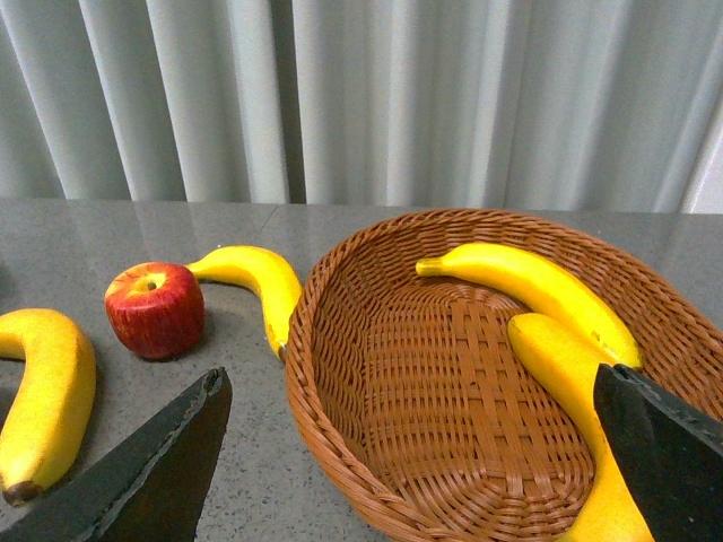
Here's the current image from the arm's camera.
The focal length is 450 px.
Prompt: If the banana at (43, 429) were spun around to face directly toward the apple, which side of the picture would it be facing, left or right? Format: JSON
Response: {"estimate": "right"}

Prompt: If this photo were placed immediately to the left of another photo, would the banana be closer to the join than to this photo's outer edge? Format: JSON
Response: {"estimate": "no"}

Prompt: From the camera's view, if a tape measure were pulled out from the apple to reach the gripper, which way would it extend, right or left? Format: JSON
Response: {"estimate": "right"}

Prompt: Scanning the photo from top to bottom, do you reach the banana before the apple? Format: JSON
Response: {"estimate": "no"}

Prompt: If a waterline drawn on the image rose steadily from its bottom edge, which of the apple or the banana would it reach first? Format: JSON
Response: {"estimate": "the banana"}

